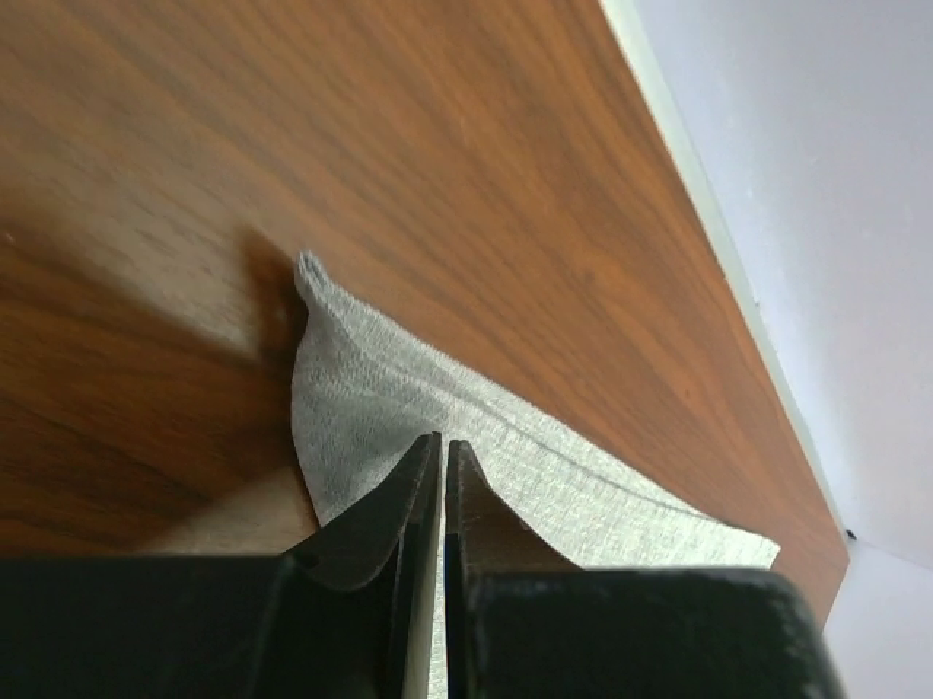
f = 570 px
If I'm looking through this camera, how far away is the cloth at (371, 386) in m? 0.14
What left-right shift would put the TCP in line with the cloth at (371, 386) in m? 0.02 left
